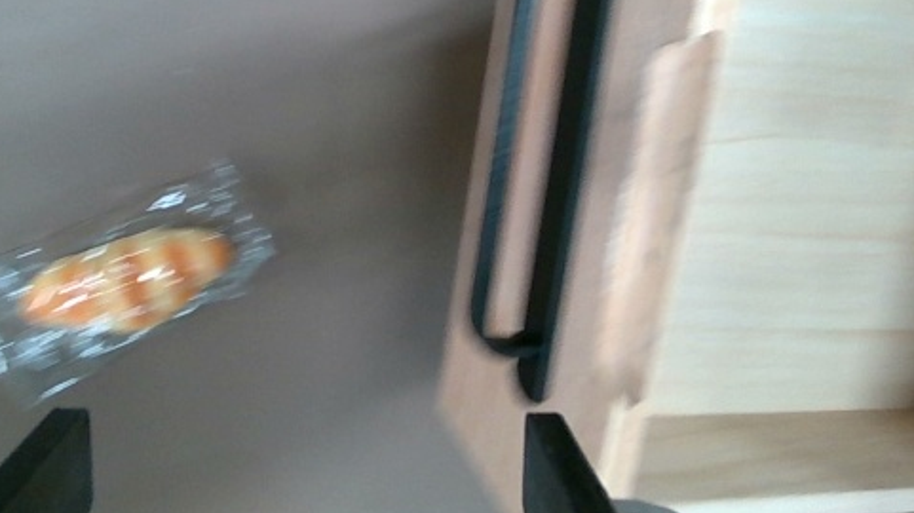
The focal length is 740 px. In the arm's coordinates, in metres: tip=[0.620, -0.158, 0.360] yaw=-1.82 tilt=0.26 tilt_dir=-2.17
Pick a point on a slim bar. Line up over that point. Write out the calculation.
Slim bar: at (552, 179)
Where the gripper would land: (206, 102)
Gap right in the image ≈ 0.121 m
Gap up in the image ≈ 0.005 m, after correcting for the viewing angle (in raw pixels, the point is below the landing spot)
Image right, in the arm's axes = (cos(yaw), sin(yaw)) = (cos(-1.82), sin(-1.82)) = (-0.247, -0.969)
Image up, in the arm's axes = (-sin(yaw), cos(yaw)) = (0.969, -0.247)
Move = gap right * image right + gap up * image up = 0.121 * (-0.247, -0.969) + 0.005 * (0.969, -0.247) = (-0.025, -0.118) m
Goal = tip + move = (0.620, -0.158) + (-0.025, -0.118) = (0.595, -0.276) m
Length of the move = sqrt((-0.025)^2 + (-0.118)^2) = 0.121 m
Lined up already (within 0.02 m)? 0.121 >= 0.02, so no
